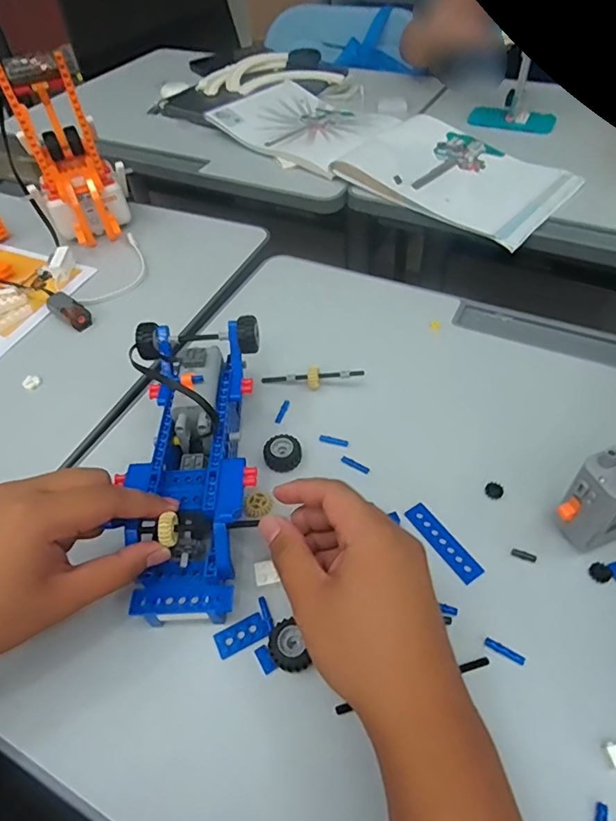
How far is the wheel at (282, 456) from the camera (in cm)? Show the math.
Endpoints: (282, 434), (282, 473)
Real size ≈ 3.1 cm
Size in pixels = 473 - 434 = 39 px
Focal length ≈ 510 px
Depth = focal length × real size / size in pixels = 510 × 3.1 / 39 = 40.5 cm
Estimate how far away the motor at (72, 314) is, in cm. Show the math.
Endpoints: (49, 296), (91, 325)
Real size ≈ 5.4 cm
Size in pixels = √((91 - 49)² + (325 - 296)²) = 51 px
Depth = focal length × real size / size in pixels = 510 × 5.4 / 51 = 54.0 cm
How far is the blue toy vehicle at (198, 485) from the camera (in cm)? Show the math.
Endpoints: (166, 327), (157, 627)
Real size ≈ 21.4 cm
Size in pixels = √((166 - 157)² + (627 - 327)²) = 300 px
Depth = focal length × real size / size in pixels = 510 × 21.4 / 300 = 36.4 cm
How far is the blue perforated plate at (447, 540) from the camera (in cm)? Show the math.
Endpoints: (411, 507), (476, 579)
Real size ≈ 6.8 cm
Size in pixels = √((476 - 411)² + (579 - 507)²) = 97 px
Depth = focal length × real size / size in pixels = 510 × 6.8 / 97 = 35.8 cm
